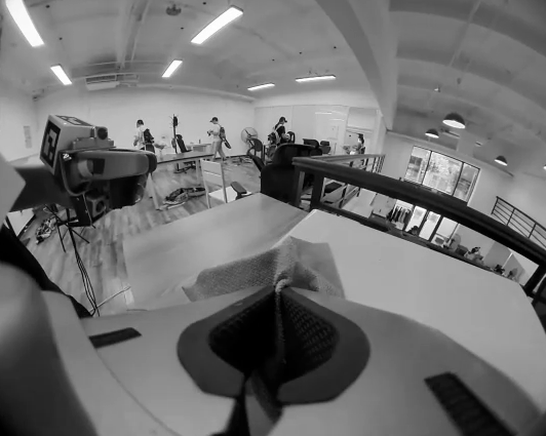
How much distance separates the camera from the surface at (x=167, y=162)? 2.27 meters
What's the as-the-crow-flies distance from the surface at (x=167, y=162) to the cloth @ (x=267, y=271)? 2.94 meters
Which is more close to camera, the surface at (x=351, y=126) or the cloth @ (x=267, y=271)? The cloth @ (x=267, y=271)
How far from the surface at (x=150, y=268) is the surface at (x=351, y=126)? 5.46 meters
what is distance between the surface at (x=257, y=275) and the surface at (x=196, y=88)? 6.34 meters
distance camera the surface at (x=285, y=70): 3.98 meters
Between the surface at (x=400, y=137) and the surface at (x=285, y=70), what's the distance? 5.01 meters
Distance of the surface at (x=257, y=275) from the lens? 0.12 meters
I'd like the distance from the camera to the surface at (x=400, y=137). 4.60 meters
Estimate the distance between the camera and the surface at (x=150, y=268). 0.43 meters
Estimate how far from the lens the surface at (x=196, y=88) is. 3.98 meters
